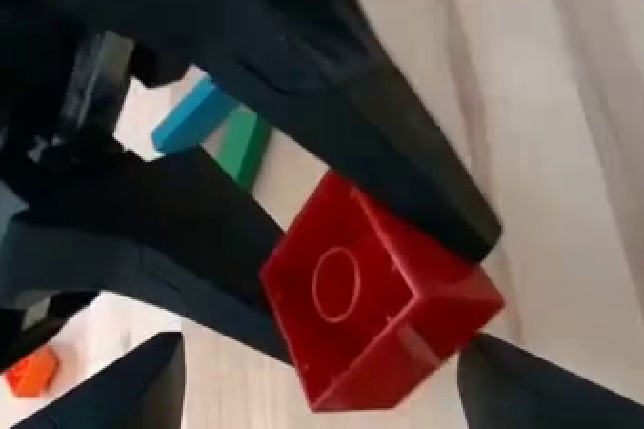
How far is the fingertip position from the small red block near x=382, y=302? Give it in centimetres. 2.2
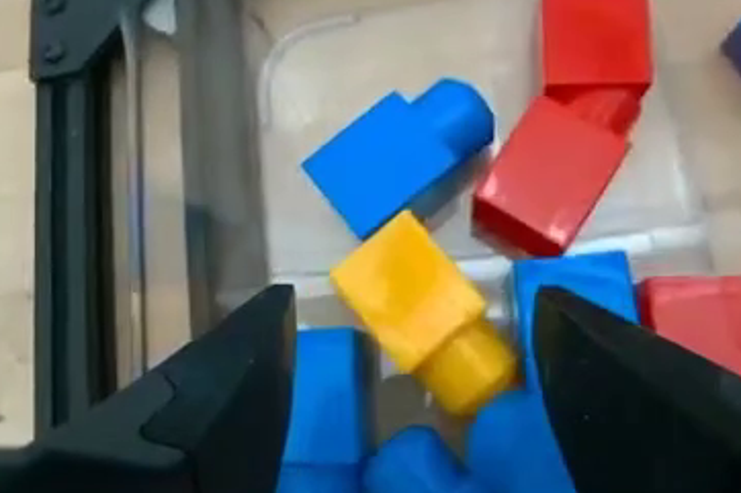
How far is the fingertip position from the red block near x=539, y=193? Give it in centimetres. 9.2
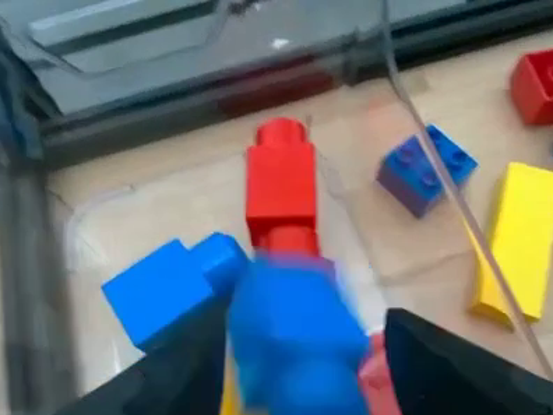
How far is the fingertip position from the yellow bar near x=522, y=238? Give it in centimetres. 14.6
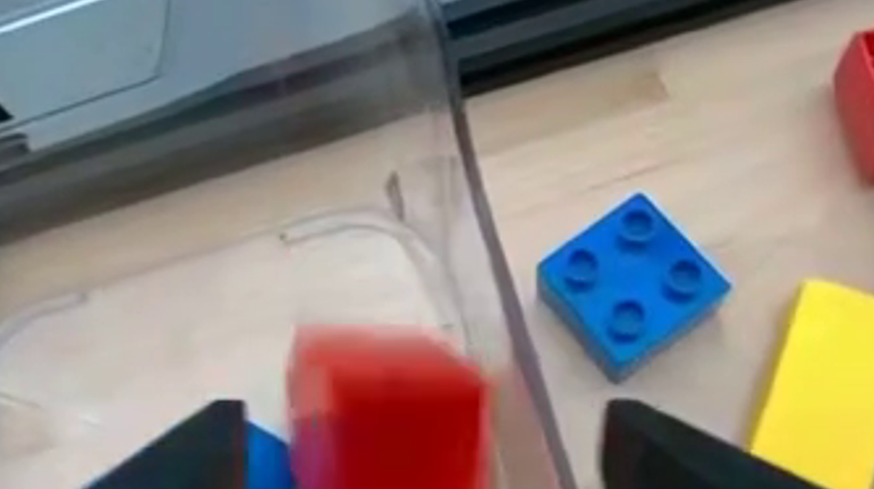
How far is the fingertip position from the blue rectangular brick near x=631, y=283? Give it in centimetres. 10.9
